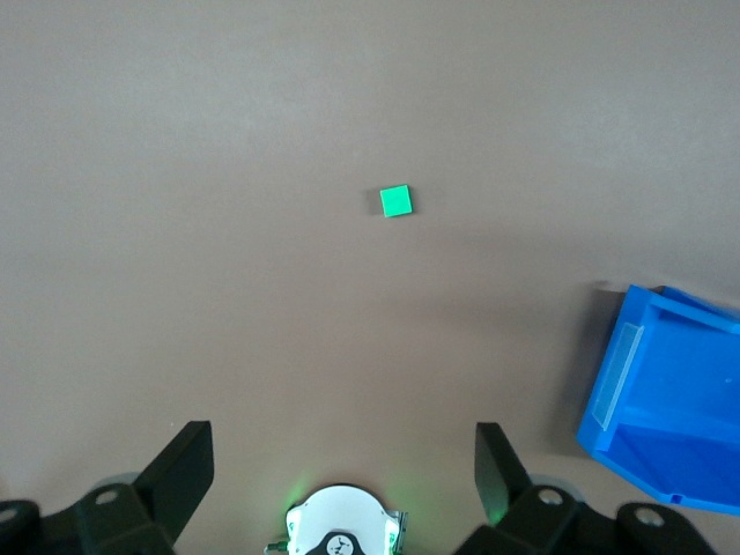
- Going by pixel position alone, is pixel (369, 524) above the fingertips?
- No.
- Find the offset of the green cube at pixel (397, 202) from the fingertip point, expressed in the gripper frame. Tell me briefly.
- Looks like 1.6 inches right, 5.0 inches up and 16.5 inches forward.
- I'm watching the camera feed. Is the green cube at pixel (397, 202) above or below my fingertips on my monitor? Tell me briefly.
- In the shot, the green cube at pixel (397, 202) is above the fingertips.
